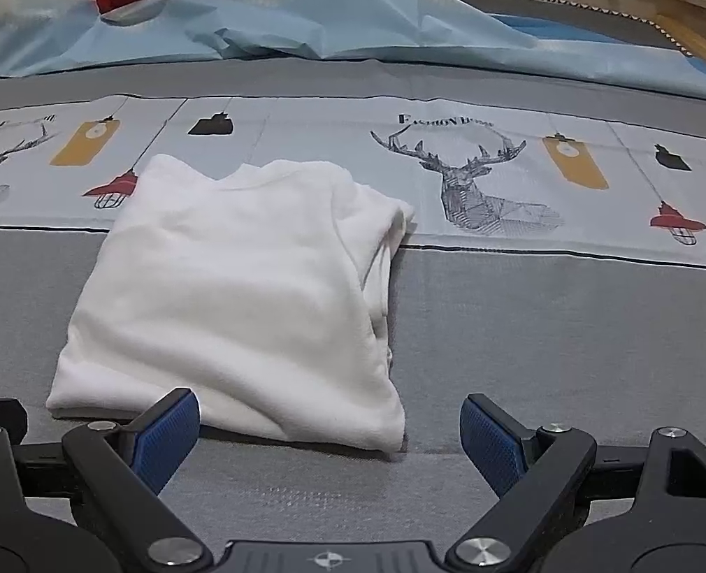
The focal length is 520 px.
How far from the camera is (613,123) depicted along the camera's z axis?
2.254 feet

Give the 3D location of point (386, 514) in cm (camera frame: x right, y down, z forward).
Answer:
(2.0, 13.0, 28.1)

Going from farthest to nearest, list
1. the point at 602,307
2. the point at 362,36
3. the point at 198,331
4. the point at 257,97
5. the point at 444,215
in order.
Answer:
the point at 362,36 > the point at 257,97 > the point at 444,215 > the point at 602,307 > the point at 198,331

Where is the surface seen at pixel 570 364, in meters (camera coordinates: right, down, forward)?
(0.161, 0.058, 0.364)

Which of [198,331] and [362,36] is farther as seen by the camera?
[362,36]

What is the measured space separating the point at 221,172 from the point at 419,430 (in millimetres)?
367

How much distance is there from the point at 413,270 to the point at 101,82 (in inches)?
26.39

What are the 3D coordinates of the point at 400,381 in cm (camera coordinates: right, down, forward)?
(3.3, 6.5, 35.3)

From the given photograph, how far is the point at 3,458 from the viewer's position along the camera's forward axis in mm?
71

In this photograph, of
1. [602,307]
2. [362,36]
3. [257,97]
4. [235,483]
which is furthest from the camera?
[362,36]

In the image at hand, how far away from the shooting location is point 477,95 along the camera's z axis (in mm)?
722

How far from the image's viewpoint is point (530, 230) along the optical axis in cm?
48.7

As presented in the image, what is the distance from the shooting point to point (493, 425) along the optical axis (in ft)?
0.372

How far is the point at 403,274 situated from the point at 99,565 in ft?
1.294

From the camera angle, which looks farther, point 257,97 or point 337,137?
point 257,97

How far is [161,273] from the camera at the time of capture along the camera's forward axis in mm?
363

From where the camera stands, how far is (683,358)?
367 mm

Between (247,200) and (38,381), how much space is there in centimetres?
22.3

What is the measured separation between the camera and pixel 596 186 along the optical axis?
1.820 ft

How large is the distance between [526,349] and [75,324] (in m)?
0.337

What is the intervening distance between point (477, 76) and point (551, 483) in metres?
0.811

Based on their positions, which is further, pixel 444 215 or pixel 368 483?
pixel 444 215

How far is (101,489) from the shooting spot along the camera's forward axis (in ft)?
0.228
